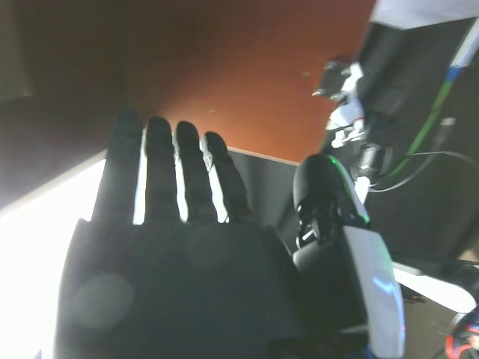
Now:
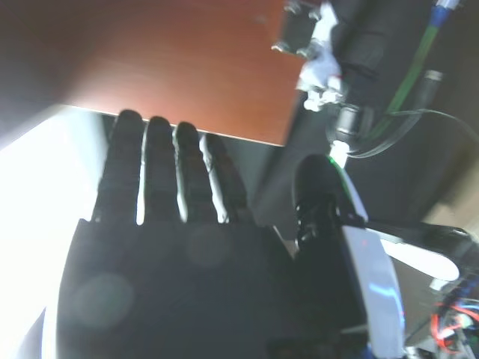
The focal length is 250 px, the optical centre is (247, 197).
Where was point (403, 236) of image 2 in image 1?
[420, 268]
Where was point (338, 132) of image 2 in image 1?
[359, 167]
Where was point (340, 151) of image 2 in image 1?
[362, 186]
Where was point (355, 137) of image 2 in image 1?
[375, 173]
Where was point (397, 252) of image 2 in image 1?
[416, 285]
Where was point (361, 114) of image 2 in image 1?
[381, 153]
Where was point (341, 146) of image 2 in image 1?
[363, 181]
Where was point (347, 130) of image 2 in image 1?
[368, 166]
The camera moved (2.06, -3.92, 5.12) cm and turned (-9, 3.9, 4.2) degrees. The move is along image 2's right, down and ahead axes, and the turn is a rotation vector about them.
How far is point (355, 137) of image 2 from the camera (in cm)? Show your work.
Match in image 1: (375, 173)
Lens distortion: small
With the camera's turn undone = (375, 173) rotated by (9, -3.9, -4.2) degrees = (354, 125)
Disparity in y = 125 - 137 = -12 px
Pixels from centre = 125 - 197 = -72 px
Depth = (focal length * move down - pixels from centre * move ahead) / disparity = (250 * (-3.92) - (-72) * 5.12) / (-12) = (-980 - (-368.64)) / (-12) = -611.36 / (-12) = 50.9 cm
